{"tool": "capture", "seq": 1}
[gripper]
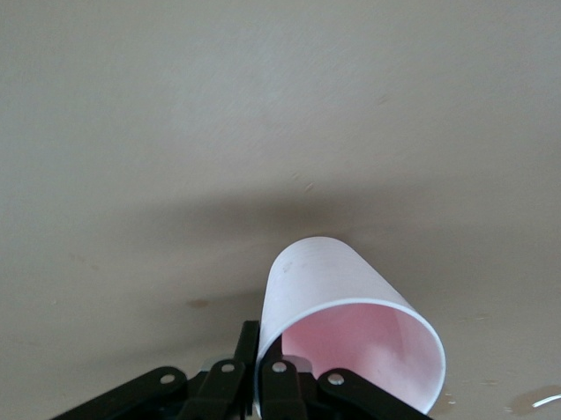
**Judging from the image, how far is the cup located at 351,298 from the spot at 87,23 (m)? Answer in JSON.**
{"estimate_m": 0.212}

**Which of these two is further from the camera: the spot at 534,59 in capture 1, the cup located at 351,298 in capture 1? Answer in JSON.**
{"estimate": "spot at 534,59 in capture 1"}

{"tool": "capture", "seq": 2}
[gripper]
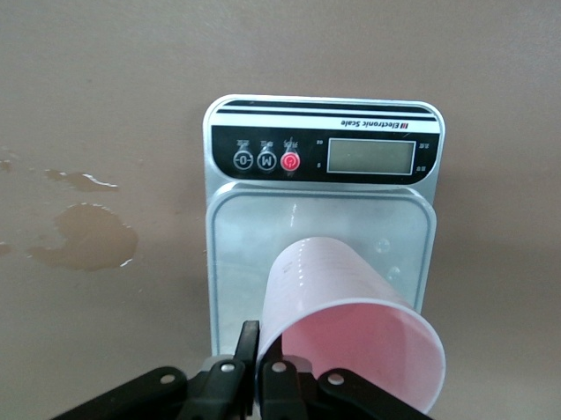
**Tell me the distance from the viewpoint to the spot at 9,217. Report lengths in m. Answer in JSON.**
{"estimate_m": 0.244}

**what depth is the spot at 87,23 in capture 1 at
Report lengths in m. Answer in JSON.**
{"estimate_m": 0.200}

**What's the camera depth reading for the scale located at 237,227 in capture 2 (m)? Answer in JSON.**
{"estimate_m": 0.213}

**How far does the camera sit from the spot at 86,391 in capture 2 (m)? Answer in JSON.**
{"estimate_m": 0.295}

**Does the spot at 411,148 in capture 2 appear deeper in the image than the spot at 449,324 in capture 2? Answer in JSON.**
{"estimate": false}

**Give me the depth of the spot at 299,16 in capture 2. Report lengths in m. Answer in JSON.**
{"estimate_m": 0.207}

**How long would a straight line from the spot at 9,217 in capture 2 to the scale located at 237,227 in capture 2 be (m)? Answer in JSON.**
{"estimate_m": 0.171}

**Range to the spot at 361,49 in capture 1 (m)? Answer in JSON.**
{"estimate_m": 0.206}

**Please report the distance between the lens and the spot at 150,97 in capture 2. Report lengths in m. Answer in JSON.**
{"estimate_m": 0.220}

